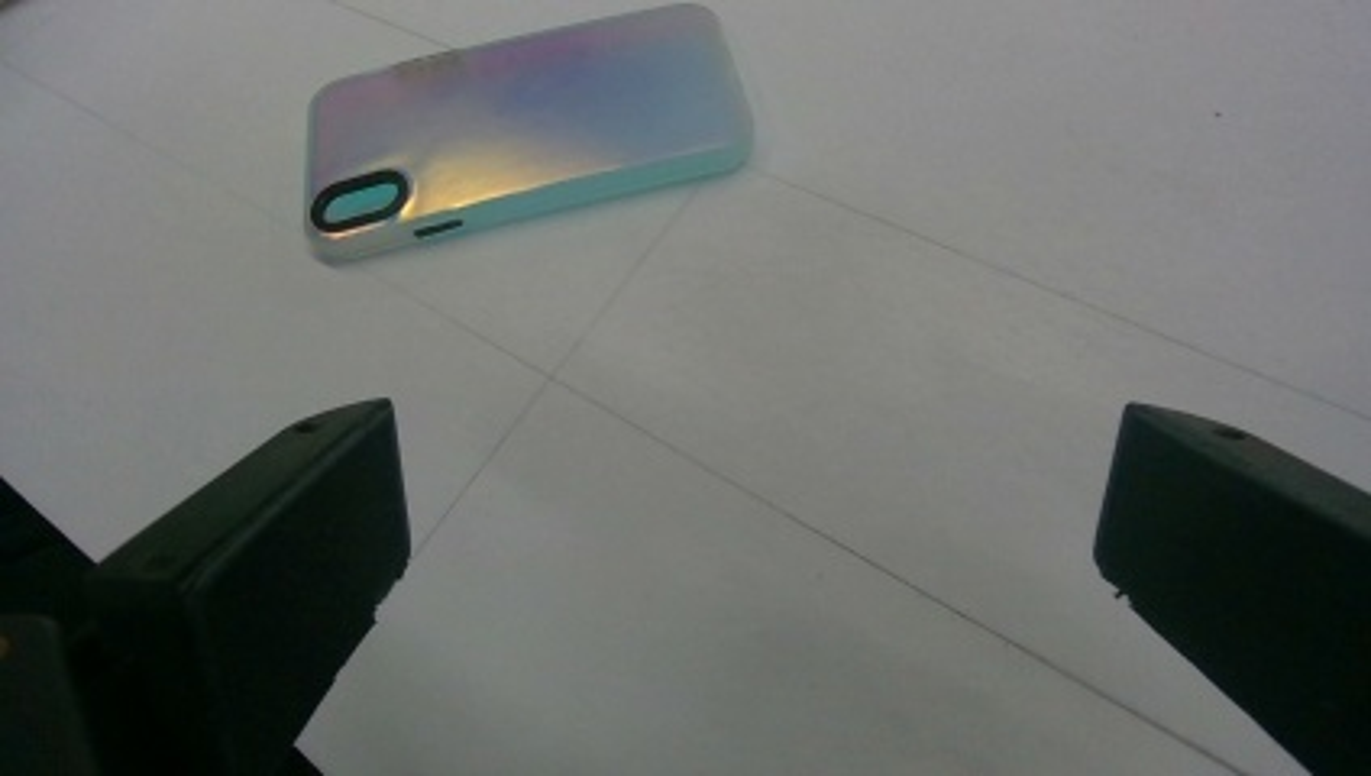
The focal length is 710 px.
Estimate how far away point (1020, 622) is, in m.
0.160
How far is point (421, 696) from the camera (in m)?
0.168
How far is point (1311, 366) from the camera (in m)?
0.178
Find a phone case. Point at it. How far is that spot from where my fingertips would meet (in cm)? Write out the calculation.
Where the fingertips would meet: pixel (739, 428), depth ≈ 11.2 cm
Phone case: pixel (535, 121), depth ≈ 23.3 cm
Forward = object depth − fingertip depth = 23.3 − 11.2 = 12.1 cm
Right of the fingertips ≈ -5.8 cm
Down from the fingertips ≈ -9.5 cm
Distance = √(forward² + right² + down²) = √(12.1² + (-5.8)² + (-9.5)²) = 16.4 cm
